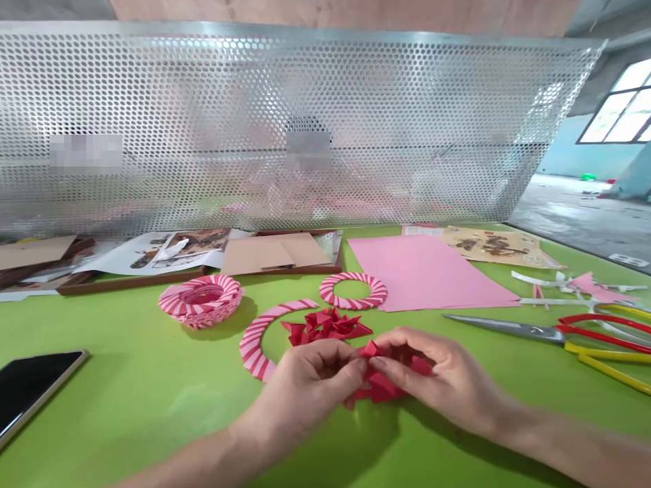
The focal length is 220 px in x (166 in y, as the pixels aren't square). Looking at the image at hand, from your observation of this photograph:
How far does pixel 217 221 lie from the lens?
2.069 ft

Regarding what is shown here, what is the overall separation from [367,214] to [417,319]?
51.2 cm

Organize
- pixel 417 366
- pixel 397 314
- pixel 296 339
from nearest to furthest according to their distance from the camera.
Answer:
pixel 417 366, pixel 296 339, pixel 397 314

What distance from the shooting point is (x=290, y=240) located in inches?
20.36

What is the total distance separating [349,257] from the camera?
47.5 centimetres

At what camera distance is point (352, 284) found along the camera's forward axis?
0.379 meters

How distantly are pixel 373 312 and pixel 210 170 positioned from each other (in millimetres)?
1108

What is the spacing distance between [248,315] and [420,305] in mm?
252

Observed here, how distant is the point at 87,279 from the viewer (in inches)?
16.22

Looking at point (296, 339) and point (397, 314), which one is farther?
point (397, 314)

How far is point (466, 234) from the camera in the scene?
22.52 inches

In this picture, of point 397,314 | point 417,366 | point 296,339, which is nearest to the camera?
point 417,366

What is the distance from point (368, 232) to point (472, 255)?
0.248 meters

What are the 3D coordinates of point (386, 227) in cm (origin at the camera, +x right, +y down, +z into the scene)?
(17.6, -6.3, 63.1)

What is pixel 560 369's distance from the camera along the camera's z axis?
232 millimetres

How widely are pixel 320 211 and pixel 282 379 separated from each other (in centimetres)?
66.5

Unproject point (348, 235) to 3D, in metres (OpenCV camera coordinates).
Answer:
(0.061, -0.032, 0.574)

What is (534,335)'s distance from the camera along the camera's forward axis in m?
0.265

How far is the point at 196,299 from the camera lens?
332 millimetres

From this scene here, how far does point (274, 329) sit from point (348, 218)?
51.2 centimetres

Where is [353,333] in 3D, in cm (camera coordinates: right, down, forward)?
(3.5, 14.9, 27.8)

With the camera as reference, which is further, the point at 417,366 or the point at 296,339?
the point at 296,339
